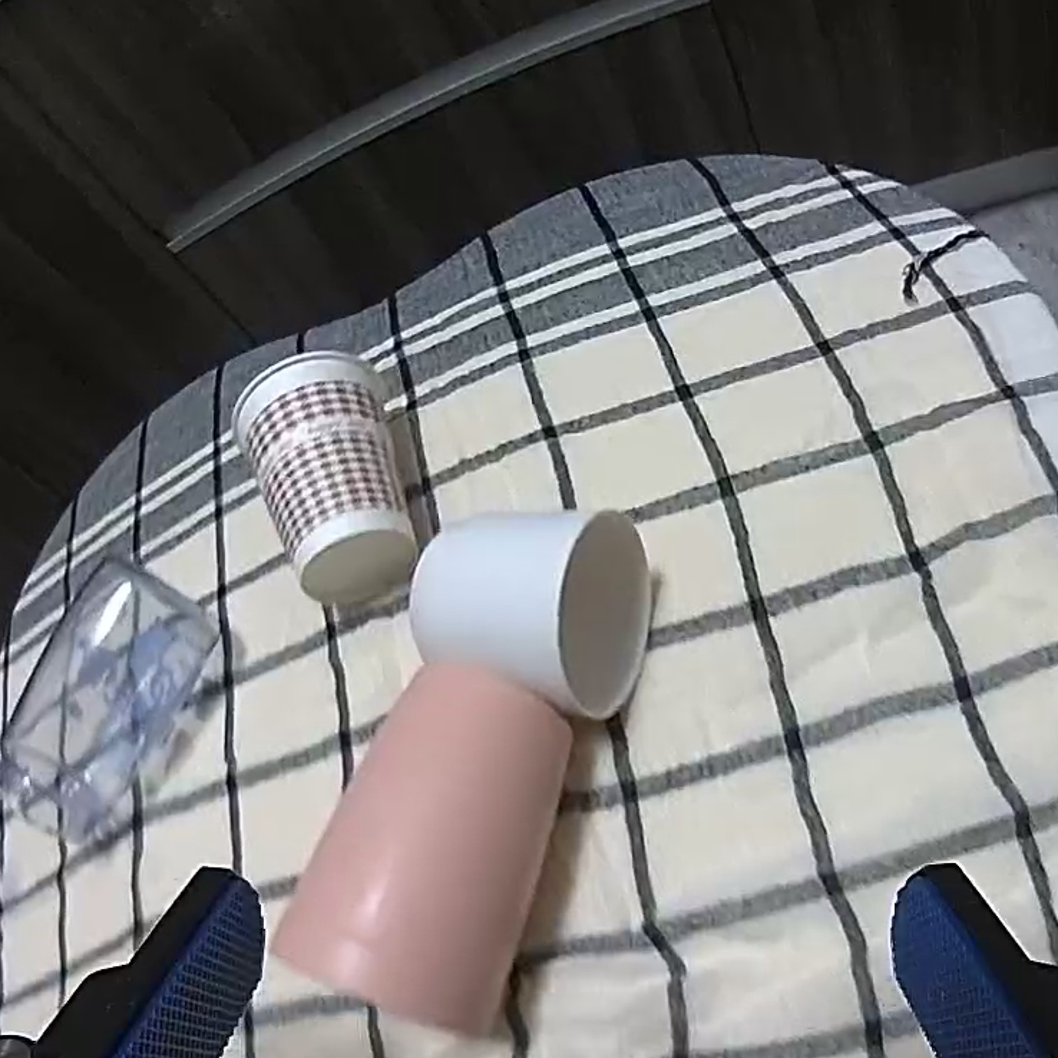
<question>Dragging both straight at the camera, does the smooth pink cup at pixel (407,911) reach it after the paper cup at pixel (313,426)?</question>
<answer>no</answer>
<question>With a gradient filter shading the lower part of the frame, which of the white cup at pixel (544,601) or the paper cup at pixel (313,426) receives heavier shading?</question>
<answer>the white cup</answer>
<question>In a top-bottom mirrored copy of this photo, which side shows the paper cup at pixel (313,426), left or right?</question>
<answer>left</answer>
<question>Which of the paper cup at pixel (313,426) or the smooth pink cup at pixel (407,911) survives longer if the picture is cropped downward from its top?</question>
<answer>the smooth pink cup</answer>
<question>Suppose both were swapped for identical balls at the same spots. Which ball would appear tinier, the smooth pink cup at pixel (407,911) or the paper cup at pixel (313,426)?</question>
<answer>the paper cup</answer>
